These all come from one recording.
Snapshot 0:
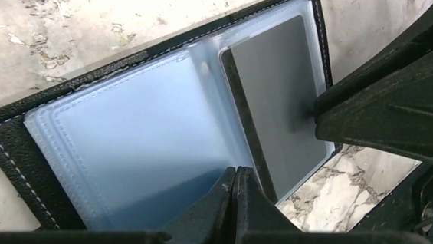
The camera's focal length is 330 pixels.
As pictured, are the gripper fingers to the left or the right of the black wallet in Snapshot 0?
Right
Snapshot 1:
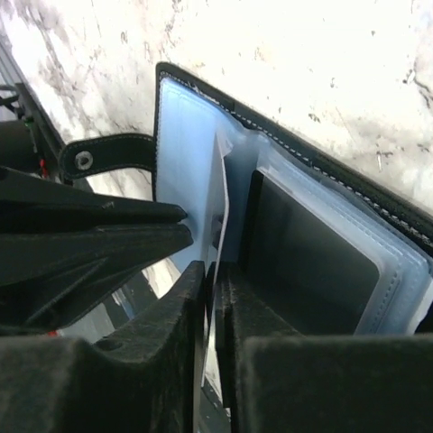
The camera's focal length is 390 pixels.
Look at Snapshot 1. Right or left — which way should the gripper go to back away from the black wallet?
Left
